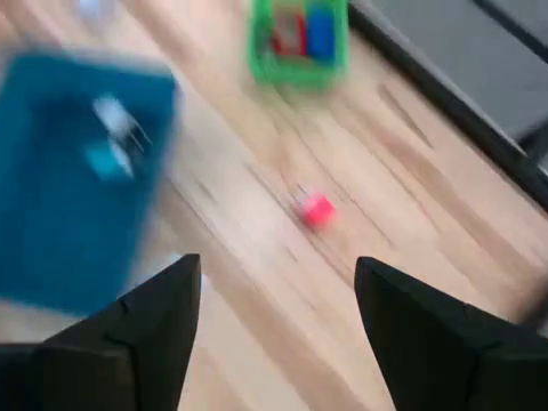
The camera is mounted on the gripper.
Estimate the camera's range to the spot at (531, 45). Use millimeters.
About 1801 millimeters.
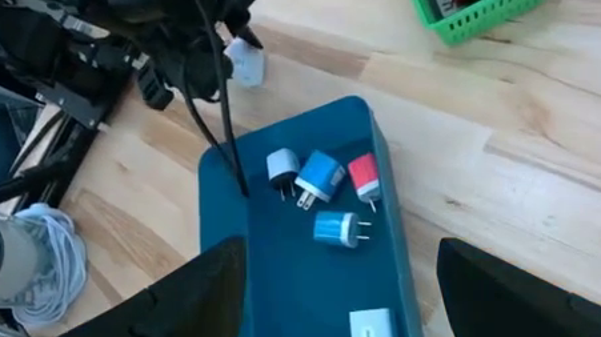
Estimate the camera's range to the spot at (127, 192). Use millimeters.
About 589 millimeters.
